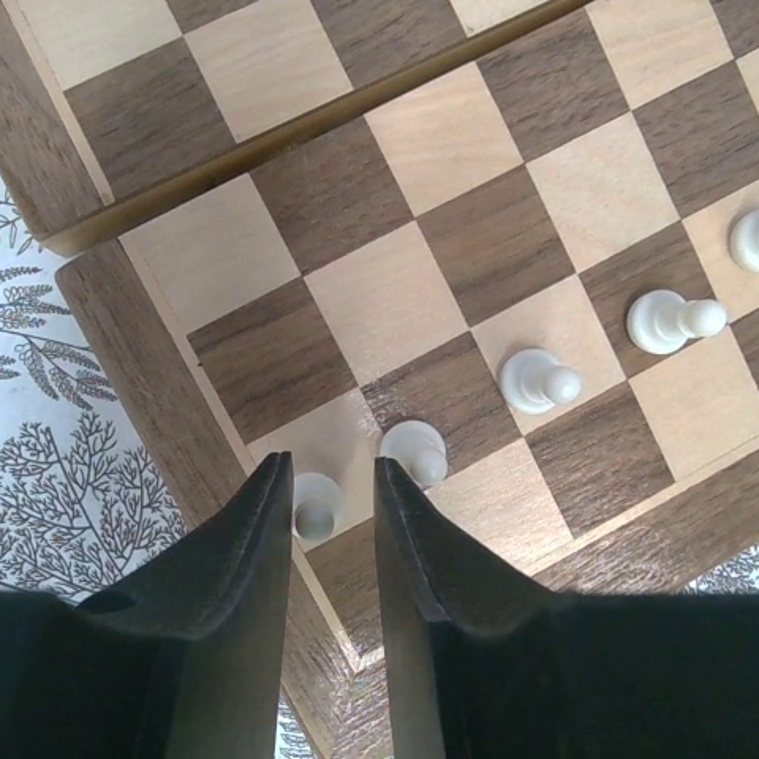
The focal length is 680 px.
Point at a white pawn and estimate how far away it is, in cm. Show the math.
Location: (671, 320)
Endpoints: (629, 336), (710, 300)
Apparent span = sqrt((710 - 629)^2 + (336 - 300)^2) = 89 px
Real span ≈ 2.1 cm
Distance from the camera = focal length * real span / apparent span = 680 * 2.1 / 89 = 16.0 cm
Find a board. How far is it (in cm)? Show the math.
Location: (307, 312)
Endpoints: (485, 56), (754, 541)
Apparent span = sqrt((754 - 485)^2 + (541 - 56)^2) = 555 px
Real span ≈ 14.2 cm
Distance from the camera = focal length * real span / apparent span = 680 * 14.2 / 555 = 17.4 cm
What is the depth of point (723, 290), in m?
0.173
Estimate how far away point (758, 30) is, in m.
0.170
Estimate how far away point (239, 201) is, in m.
0.160
